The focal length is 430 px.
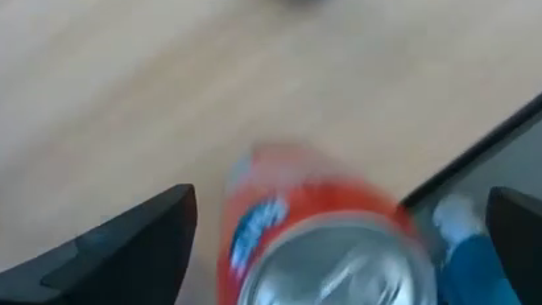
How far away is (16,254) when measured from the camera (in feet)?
0.74

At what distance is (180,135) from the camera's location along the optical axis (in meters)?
0.22

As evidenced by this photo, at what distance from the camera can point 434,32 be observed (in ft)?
0.74

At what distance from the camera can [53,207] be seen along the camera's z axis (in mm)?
224

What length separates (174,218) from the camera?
0.09m

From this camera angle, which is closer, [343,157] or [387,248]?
[387,248]

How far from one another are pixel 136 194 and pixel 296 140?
8.7 cm

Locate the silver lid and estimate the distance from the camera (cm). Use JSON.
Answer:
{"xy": [334, 285], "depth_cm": 11.1}

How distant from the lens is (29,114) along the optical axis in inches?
8.47

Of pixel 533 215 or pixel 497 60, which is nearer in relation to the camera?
pixel 533 215

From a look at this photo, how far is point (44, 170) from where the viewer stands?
0.723 ft

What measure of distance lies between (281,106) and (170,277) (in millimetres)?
144

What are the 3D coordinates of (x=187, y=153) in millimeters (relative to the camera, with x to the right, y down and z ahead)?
(-42, 0, 225)

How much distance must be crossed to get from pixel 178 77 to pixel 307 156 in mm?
79

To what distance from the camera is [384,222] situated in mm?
109

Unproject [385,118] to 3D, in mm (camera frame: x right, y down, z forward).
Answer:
(64, -19, 231)

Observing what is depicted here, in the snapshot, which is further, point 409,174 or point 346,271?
point 409,174

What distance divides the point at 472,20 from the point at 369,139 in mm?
88
